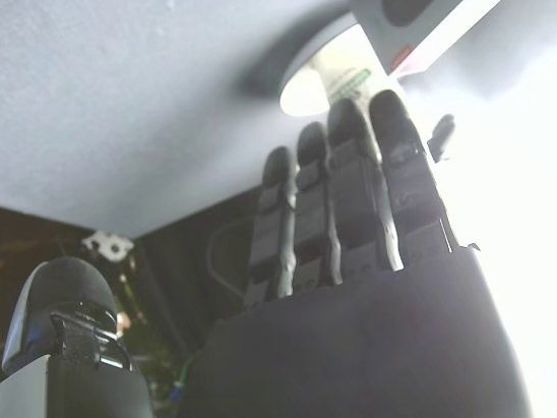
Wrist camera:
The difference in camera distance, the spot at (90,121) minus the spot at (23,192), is -6.8 centimeters.
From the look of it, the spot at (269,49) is 33.8 centimeters from the camera.
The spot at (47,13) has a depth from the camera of 20.5 centimeters.
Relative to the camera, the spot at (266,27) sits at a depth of 30.5 centimeters.
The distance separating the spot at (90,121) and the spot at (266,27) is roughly 17.9 centimeters.
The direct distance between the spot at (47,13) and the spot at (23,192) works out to 25.7 centimeters.
